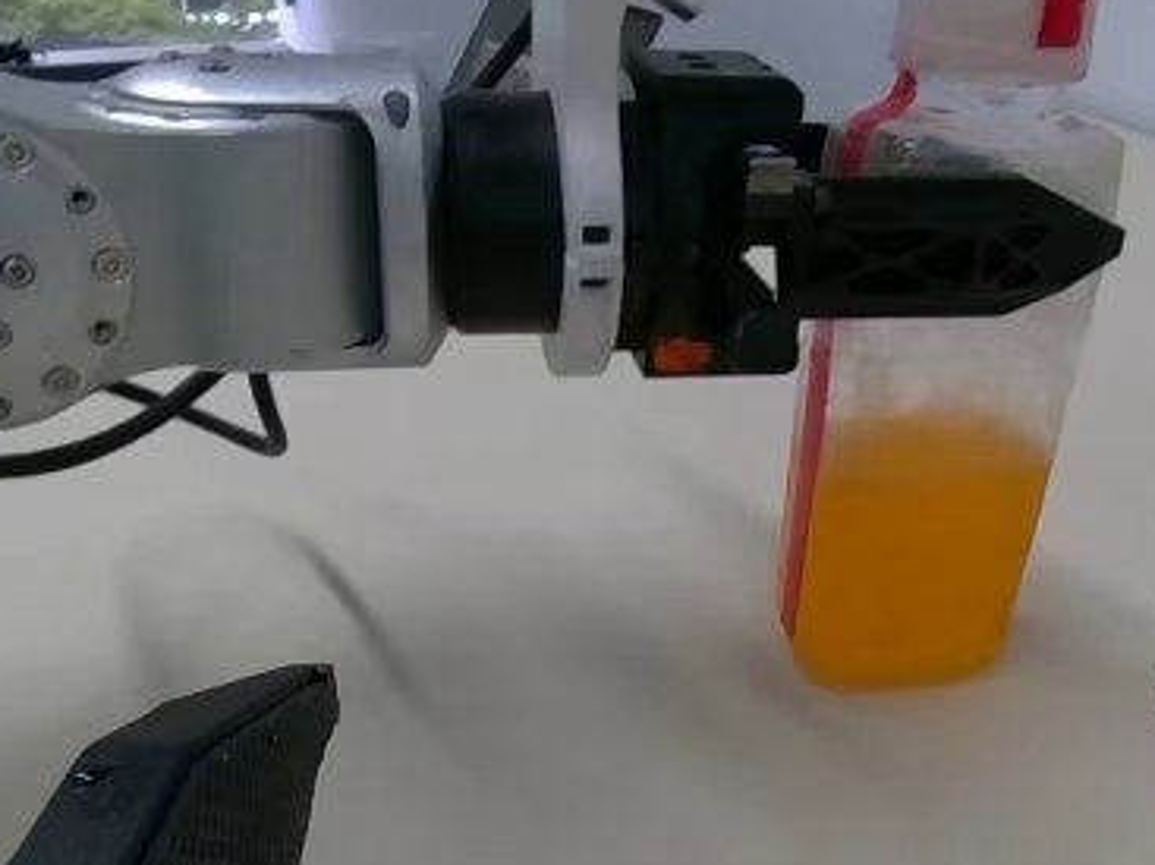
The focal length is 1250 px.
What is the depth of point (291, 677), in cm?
9.2
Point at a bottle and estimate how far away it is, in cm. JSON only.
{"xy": [926, 419], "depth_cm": 27.5}
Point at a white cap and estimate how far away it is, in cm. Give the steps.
Position in the image: (980, 20)
Opposite edges: (900, 14), (1094, 31)
Apparent size = sqrt((1094 - 900)**2 + (31 - 14)**2) = 195 px
True size ~ 3.9 cm
Depth = focal length * true size / apparent size = 1250 * 3.9 / 195 = 25.0 cm
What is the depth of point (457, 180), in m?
0.244
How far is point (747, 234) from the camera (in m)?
0.247
